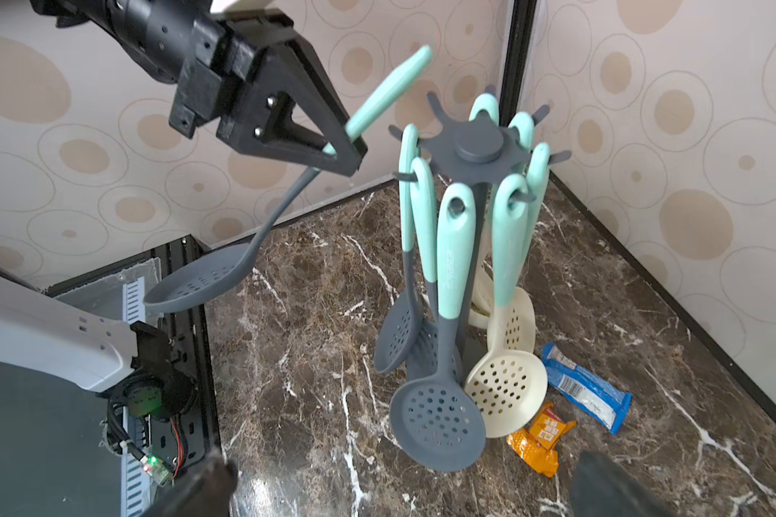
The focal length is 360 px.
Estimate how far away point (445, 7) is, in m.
0.622
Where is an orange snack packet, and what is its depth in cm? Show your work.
Pixel: (533, 442)
Edges: (526, 462), (561, 419)
Apparent size = √((561 - 526)² + (462 - 419)²) = 55 px
Real size ≈ 7.0 cm
Distance = focal length · real size / apparent size = 360 · 7.0 / 55 = 45.8 cm
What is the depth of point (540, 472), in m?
0.465
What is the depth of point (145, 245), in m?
0.700
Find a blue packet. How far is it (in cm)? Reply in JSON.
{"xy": [586, 391], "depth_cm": 49.7}
